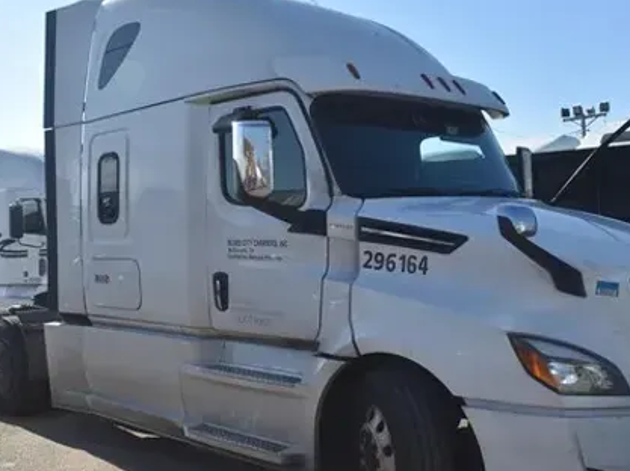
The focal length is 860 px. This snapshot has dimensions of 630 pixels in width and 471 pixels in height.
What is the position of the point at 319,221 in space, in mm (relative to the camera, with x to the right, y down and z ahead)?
(27, -84, 4988)

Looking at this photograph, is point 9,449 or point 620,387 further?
point 9,449

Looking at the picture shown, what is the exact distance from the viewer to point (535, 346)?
404cm

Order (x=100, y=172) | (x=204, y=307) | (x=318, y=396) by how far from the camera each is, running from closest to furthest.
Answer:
(x=318, y=396) < (x=204, y=307) < (x=100, y=172)

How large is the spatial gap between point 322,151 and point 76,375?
10.7ft

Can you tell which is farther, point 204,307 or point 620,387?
point 204,307

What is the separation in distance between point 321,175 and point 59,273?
3.23 meters

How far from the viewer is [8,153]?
622 inches

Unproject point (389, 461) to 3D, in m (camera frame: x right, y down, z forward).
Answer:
(0.39, 1.19, 4.54)

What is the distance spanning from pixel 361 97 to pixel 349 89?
0.44 ft

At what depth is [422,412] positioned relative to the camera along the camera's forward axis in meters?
4.34

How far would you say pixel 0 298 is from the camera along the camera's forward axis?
14.6 m

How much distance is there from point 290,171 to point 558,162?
5.00 meters

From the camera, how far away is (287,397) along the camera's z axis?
508 centimetres

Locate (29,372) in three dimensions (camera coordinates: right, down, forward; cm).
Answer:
(-265, 127, 801)

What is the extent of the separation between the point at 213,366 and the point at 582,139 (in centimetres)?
833

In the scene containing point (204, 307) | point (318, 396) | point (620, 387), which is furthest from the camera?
point (204, 307)

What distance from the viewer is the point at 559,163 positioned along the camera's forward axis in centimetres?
933

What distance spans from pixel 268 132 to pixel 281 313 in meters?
1.10

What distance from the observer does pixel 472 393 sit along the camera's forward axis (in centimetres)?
419

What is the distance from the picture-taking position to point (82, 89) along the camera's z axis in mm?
7155

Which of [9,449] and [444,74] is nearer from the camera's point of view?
[444,74]

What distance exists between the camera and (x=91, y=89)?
22.9 feet
